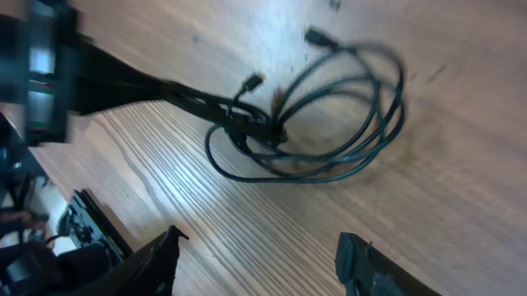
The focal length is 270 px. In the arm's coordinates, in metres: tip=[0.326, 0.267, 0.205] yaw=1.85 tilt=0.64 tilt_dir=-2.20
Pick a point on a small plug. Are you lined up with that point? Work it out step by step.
Small plug: pixel (315, 37)
Spot straight below the gripper: (343, 190)
Offset right in the image ~ -0.029 m
Offset up in the image ~ 0.176 m
Image right, in the arm's axes = (cos(yaw), sin(yaw)) = (cos(1.85), sin(1.85)) = (-0.276, 0.961)
Image up, in the arm's axes = (-sin(yaw), cos(yaw)) = (-0.961, -0.276)
Move = offset right * image right + offset up * image up = -0.029 * (-0.276, 0.961) + 0.176 * (-0.961, -0.276) = (-0.161, -0.076) m
Goal = tip + move = (0.326, 0.267) + (-0.161, -0.076) = (0.165, 0.191) m
Distance to move = sqrt((-0.161)**2 + (-0.076)**2) = 0.178 m
Lined up (within 0.02 m)? 0.178 >= 0.02, so no
